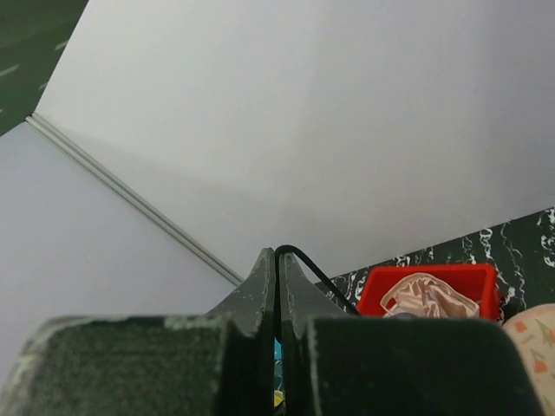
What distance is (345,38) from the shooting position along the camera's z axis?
23.20 inches

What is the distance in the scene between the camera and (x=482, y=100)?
1.983 feet

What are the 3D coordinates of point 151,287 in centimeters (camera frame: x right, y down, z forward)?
(-38.0, 22.1, 99.1)

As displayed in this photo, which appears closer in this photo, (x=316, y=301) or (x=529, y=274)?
(x=316, y=301)

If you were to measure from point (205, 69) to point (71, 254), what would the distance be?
0.58 meters

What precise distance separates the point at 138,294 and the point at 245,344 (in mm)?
1021

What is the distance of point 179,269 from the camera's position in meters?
1.08

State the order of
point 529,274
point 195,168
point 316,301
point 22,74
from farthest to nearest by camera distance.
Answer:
1. point 22,74
2. point 195,168
3. point 529,274
4. point 316,301

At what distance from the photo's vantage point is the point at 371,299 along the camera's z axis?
32.18 inches

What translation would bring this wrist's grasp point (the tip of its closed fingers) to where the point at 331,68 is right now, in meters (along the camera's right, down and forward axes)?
(0.096, -0.288, 0.481)

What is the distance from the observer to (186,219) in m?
1.06

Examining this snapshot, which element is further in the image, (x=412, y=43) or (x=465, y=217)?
(x=465, y=217)

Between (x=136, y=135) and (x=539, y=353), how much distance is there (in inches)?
37.21

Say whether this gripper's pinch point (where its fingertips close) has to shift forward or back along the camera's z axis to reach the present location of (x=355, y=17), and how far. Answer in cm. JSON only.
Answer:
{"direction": "forward", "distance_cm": 41.4}

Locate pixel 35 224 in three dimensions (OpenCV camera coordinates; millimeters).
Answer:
(-610, 30, 836)

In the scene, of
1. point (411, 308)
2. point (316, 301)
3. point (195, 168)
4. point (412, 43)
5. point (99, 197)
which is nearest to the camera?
point (316, 301)

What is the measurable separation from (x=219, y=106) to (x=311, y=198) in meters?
0.32

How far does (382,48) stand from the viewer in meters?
0.59

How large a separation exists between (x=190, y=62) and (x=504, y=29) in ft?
1.84

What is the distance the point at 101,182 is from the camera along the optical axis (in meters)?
0.98

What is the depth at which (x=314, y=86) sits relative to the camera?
0.66 meters

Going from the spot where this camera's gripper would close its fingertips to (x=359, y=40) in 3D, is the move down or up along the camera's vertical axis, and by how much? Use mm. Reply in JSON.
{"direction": "up", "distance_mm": 318}

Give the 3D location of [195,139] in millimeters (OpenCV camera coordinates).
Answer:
(-208, -177, 826)

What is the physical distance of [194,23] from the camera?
63.3cm

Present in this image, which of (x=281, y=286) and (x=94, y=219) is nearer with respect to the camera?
(x=281, y=286)

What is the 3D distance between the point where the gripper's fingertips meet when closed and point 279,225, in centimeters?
82.4

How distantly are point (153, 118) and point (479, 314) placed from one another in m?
0.80
